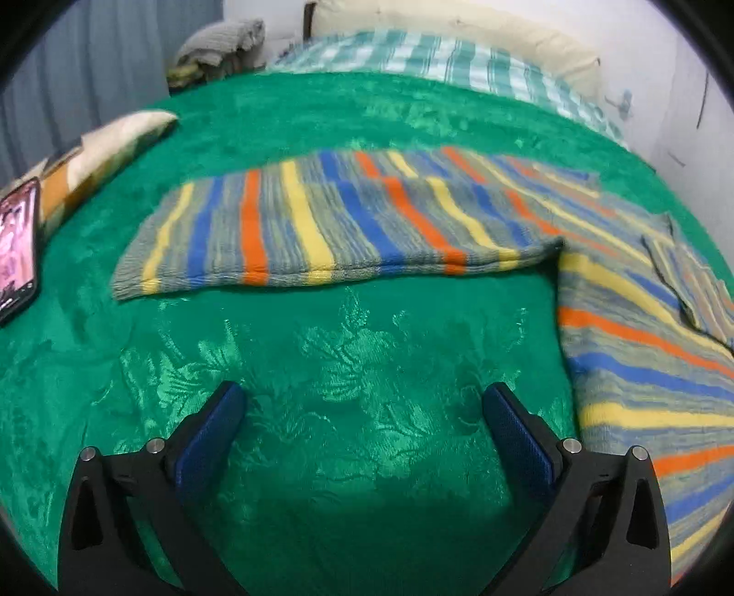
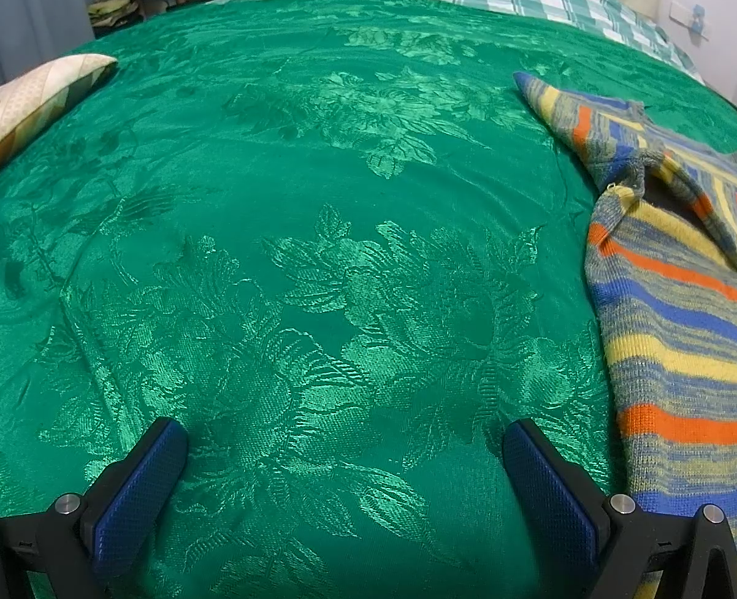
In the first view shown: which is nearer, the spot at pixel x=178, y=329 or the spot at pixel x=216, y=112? spot at pixel x=178, y=329
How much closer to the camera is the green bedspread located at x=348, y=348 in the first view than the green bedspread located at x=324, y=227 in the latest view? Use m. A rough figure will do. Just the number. 0.04
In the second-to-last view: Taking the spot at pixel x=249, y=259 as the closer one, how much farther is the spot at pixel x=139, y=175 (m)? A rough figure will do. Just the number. 0.10
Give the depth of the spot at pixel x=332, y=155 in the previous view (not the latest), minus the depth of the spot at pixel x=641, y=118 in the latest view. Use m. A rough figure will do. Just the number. -0.06
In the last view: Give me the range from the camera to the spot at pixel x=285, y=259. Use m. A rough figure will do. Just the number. 0.13
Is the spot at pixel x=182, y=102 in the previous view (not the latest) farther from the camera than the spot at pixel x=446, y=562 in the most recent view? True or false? true
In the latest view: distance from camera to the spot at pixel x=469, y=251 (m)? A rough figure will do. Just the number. 0.14
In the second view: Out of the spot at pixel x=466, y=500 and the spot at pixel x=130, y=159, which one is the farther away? spot at pixel x=130, y=159
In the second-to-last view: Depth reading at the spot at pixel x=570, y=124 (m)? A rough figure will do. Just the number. 0.56
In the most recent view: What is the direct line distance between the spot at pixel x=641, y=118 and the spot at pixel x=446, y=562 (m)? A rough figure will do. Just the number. 0.37
